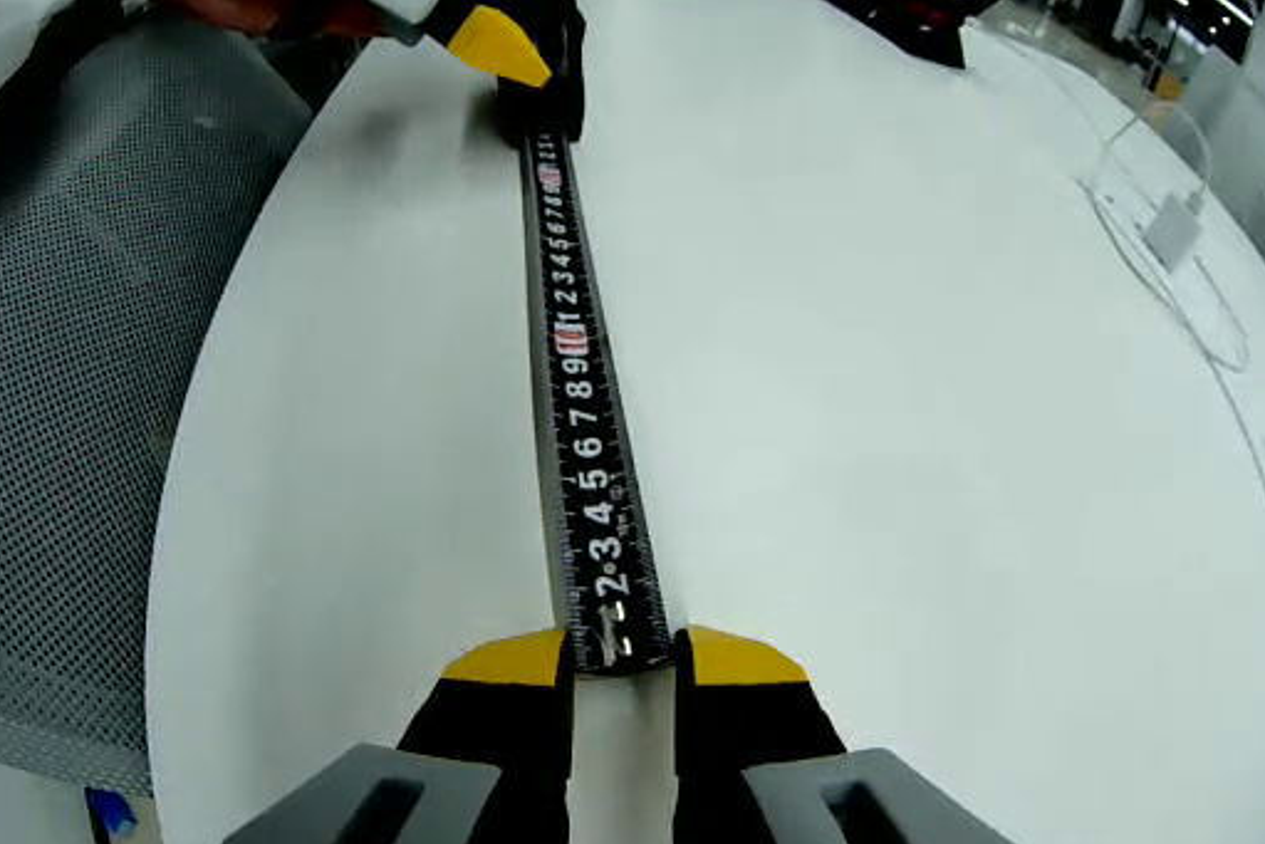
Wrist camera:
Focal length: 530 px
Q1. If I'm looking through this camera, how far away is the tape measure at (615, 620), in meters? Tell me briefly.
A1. It's roughly 0.111m from the lens.

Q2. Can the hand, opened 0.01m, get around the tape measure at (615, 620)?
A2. no

